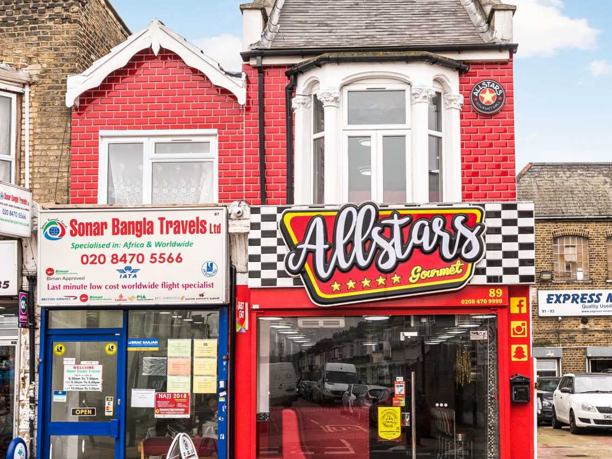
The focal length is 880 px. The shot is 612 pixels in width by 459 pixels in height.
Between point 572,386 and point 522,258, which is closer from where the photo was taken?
point 522,258

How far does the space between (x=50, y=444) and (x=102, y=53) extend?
593 centimetres

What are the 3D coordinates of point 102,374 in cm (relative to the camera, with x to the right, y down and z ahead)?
(-268, 192, 1200)

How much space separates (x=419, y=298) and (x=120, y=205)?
4163 millimetres

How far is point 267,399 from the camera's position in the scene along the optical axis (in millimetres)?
11651

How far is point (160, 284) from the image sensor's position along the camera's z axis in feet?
38.4

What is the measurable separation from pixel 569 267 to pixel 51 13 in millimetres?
22728

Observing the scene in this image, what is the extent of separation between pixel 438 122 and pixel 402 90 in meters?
0.66

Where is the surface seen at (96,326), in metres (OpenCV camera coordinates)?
(-2.78, 1.29, 12.10)

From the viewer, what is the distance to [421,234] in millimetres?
11158

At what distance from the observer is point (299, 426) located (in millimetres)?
11609

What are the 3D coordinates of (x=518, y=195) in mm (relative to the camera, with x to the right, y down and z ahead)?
(8173, -1328, 33503)

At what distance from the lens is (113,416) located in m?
11.9

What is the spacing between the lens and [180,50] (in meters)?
12.4

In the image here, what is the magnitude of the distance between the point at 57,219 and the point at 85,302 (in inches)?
46.0

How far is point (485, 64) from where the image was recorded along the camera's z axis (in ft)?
38.9

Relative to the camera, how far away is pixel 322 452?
37.9 feet

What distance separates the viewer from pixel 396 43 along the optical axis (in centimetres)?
1216

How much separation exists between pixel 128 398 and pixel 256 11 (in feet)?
18.2

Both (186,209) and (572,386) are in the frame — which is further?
(572,386)

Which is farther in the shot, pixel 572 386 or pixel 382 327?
pixel 572 386
